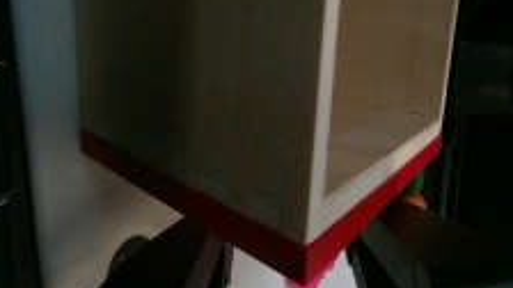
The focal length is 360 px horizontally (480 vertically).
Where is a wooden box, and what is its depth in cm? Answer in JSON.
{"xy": [230, 69], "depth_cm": 7.6}
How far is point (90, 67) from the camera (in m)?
0.11
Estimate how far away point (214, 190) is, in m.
0.08
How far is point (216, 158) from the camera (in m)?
0.08
